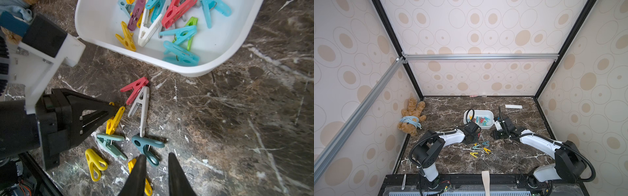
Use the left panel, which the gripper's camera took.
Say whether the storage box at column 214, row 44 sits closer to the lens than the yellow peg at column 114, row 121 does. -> yes
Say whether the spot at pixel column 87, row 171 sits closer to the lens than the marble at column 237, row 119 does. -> no
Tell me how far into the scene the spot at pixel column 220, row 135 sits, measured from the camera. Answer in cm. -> roughly 15 cm
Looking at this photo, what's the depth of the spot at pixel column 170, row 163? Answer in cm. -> roughly 8 cm
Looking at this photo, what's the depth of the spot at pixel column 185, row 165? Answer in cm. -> roughly 16 cm
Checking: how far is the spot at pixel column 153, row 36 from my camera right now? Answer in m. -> roughly 0.20 m
